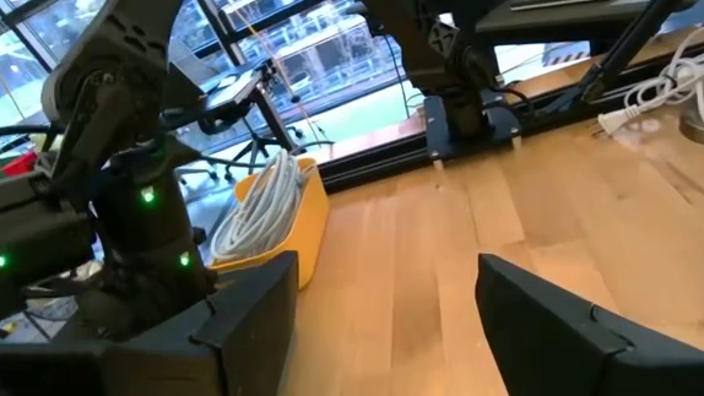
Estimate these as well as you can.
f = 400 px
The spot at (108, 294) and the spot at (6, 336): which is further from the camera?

the spot at (6, 336)

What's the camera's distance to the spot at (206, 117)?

approximately 6.0 feet

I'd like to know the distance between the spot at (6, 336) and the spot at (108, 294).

approximately 10.5 feet

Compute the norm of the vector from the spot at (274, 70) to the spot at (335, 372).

approximately 6.3 feet

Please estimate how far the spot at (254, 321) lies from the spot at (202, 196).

approximately 10.5 feet

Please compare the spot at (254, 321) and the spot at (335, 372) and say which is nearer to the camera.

the spot at (254, 321)

